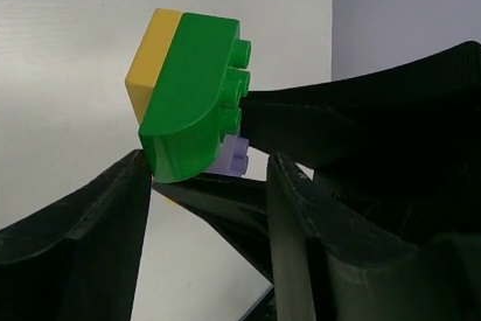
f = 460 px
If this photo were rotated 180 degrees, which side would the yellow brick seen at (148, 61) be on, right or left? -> right
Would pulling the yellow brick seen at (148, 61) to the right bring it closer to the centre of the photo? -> yes
